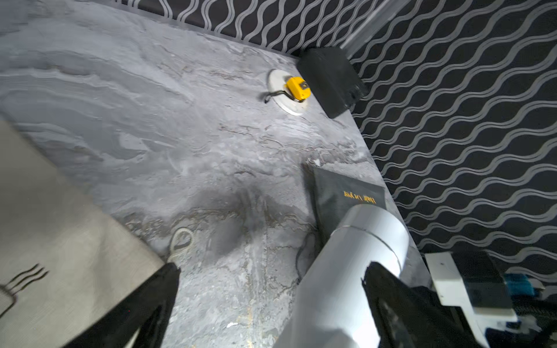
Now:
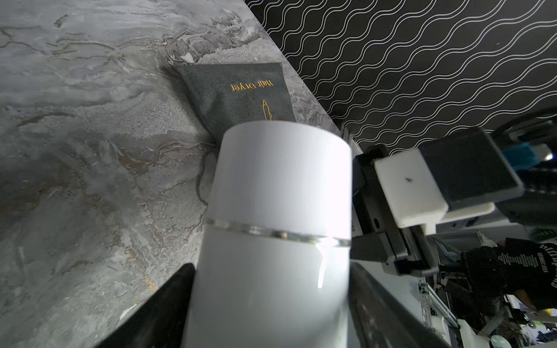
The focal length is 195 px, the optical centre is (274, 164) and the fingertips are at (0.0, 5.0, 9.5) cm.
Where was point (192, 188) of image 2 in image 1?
[294, 255]
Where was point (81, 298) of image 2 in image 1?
[217, 292]
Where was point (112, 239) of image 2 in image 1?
[243, 263]
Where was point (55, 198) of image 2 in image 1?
[232, 219]
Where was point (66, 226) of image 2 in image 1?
[229, 239]
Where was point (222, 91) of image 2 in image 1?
[337, 194]
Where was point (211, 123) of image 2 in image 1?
[323, 213]
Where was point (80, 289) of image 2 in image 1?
[219, 285]
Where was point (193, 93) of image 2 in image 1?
[318, 188]
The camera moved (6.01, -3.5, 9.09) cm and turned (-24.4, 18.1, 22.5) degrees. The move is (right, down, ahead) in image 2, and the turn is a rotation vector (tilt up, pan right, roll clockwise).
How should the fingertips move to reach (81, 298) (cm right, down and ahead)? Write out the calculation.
Same point in image 1: (217, 292)
Lens distortion: small
With the camera's turn undone = (217, 292) rotated by (24.4, -18.1, -22.5) degrees = (197, 224)
Shift in x = 197 - 81 = 116 px
Pixels from centre = 197 - 274 = -77 px
Depth = (focal length · move right - pixels from centre · move ahead) / shift = (195 · 6.01 - (-77) · 9.09) / 116 = (1171.95 - (-699.93)) / 116 = 1871.88 / 116 = 16.1 cm
Right of the camera ≈ -15.9 cm
Down from the camera ≈ 10.4 cm
From the fingertips = (right, down, depth) - fingertips = (-15.9, 10.4, 16.1) - (0.0, 5.0, 9.5) = (-15.9, 5.4, 6.6) cm
Between the fingers? no
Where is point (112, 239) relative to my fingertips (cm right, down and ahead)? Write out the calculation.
Same point in image 1: (243, 263)
Lens distortion: small
With the camera's turn undone = (243, 263) rotated by (24.4, -18.1, -22.5) degrees = (208, 193)
Shift in x = 208 - 112 = 96 px
Pixels from centre = 208 - 274 = -66 px
Depth = (focal length · move right - pixels from centre · move ahead) / shift = (195 · 6.01 - (-66) · 9.09) / 96 = (1171.95 - (-599.94)) / 96 = 1771.89 / 96 = 18.5 cm
Right of the camera ≈ -15.4 cm
Down from the camera ≈ 6.7 cm
From the fingertips = (right, down, depth) - fingertips = (-15.4, 6.7, 18.5) - (0.0, 5.0, 9.5) = (-15.4, 1.7, 9.0) cm
Between the fingers? no
